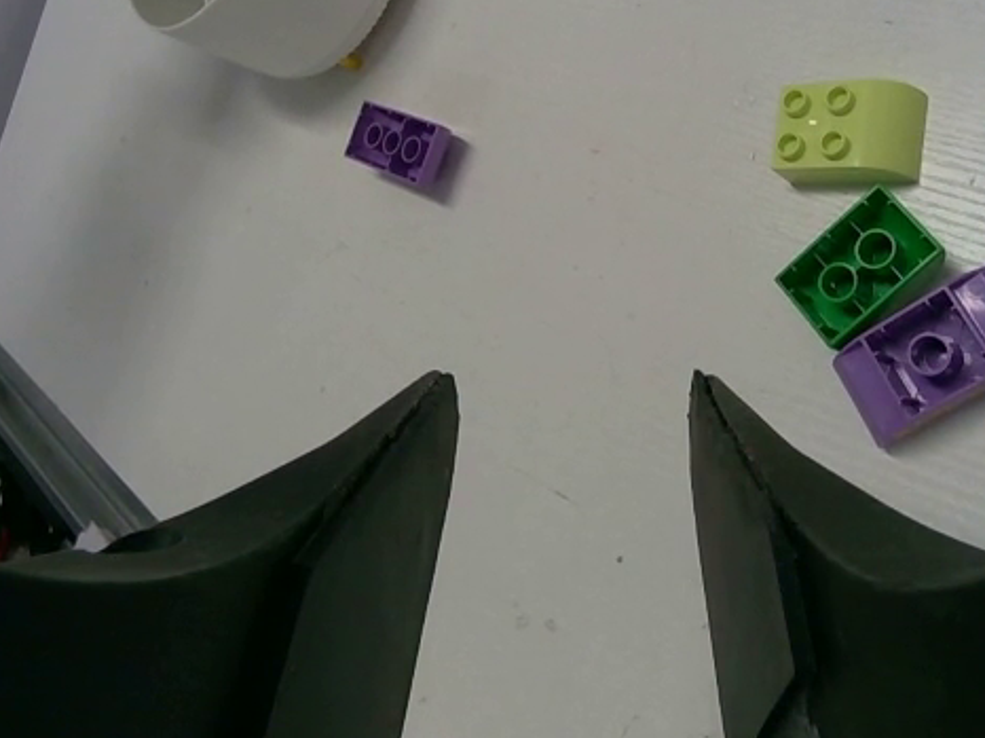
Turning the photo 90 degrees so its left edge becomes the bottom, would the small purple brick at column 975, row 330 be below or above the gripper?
Above.
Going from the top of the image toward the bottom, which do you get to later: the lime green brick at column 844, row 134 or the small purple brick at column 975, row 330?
The small purple brick.
